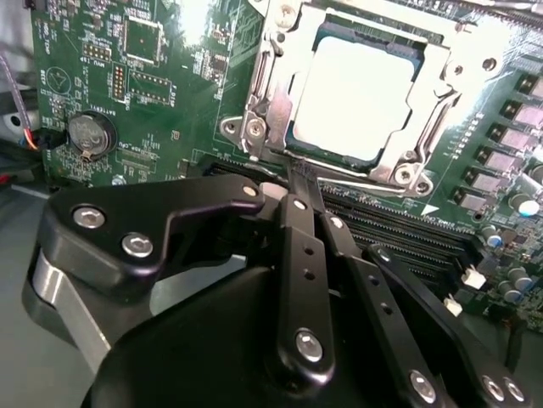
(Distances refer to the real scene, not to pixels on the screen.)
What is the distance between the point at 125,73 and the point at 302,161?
8.9cm

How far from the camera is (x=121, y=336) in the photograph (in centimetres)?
6.6

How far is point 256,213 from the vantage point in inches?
4.54

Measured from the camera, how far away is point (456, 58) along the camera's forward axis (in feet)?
0.42

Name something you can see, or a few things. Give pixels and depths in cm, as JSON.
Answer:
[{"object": "coin battery", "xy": [89, 135], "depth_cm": 16.2}, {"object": "thin metal locking lever", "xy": [256, 81], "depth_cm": 14.0}, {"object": "green board", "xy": [170, 127], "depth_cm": 16.1}, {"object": "cpu cover", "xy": [428, 127], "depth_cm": 14.0}]

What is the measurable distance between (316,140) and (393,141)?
0.106 feet

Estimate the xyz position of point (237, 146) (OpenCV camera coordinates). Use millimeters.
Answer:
(-16, -26, 160)

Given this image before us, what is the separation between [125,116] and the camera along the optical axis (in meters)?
0.16

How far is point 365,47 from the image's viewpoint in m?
0.13

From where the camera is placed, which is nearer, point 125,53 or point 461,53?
point 461,53

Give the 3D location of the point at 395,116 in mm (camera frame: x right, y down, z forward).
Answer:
(52, -35, 138)

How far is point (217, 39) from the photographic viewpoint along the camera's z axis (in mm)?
140

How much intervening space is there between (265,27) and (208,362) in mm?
120

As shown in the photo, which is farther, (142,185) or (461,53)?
(461,53)

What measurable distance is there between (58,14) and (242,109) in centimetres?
8.9

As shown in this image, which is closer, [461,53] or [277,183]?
[461,53]

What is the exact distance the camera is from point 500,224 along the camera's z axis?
0.528ft

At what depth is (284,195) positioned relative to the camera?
0.13 meters
